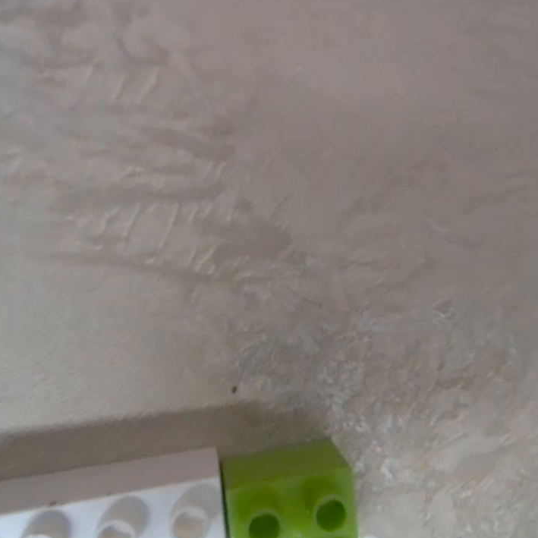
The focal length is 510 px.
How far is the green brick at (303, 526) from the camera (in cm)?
12.4
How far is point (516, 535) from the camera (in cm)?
16.8
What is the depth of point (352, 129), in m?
0.143
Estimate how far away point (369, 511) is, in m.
0.155
